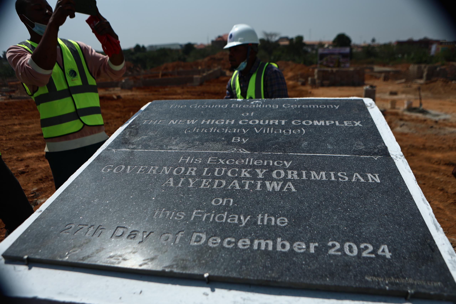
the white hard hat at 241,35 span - 0.23 metres
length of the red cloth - 0.29 metres
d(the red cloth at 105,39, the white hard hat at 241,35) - 1.09 metres
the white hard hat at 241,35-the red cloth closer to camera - the red cloth
